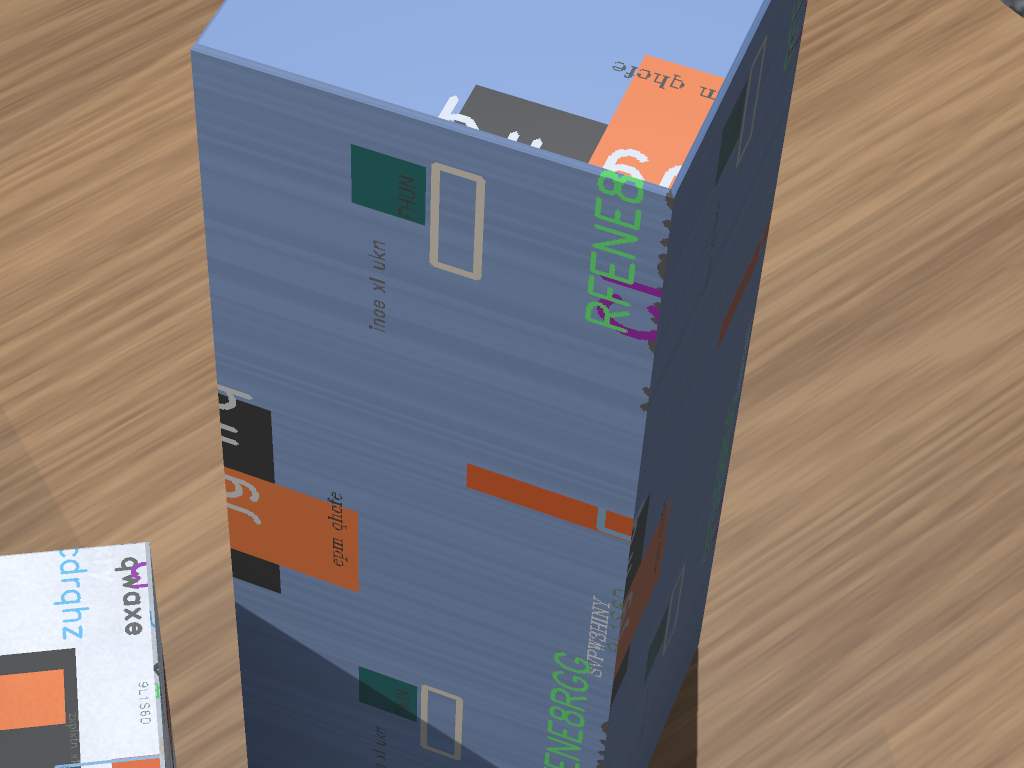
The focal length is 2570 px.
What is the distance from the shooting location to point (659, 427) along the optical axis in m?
0.401

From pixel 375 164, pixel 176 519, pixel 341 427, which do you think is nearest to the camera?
pixel 375 164

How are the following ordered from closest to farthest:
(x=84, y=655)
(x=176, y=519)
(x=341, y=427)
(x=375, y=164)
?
(x=375, y=164)
(x=341, y=427)
(x=84, y=655)
(x=176, y=519)

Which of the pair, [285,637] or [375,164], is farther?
[285,637]

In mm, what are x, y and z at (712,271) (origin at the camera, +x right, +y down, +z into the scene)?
(31, -18, 403)

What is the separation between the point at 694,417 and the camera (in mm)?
435

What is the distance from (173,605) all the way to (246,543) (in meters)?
0.106

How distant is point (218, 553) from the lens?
56.3 centimetres

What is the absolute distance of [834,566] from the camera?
0.567 meters

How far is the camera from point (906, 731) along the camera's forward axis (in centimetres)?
54.1

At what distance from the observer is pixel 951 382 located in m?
0.602

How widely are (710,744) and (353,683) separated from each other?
0.316ft

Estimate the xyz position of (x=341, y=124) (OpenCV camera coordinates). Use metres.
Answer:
(-0.024, -0.037, 0.363)

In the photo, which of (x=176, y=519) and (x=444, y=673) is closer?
(x=444, y=673)

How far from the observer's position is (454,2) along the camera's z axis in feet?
1.216

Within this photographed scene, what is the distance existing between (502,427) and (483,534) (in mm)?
30

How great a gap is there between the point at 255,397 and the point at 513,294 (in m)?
0.063

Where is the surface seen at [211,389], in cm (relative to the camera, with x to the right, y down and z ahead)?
(-6.9, 0.1, 59.3)

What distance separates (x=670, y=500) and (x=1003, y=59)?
276mm

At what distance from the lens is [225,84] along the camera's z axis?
0.366 m

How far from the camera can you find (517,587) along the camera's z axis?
432 millimetres

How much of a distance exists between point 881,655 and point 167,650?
0.502 ft
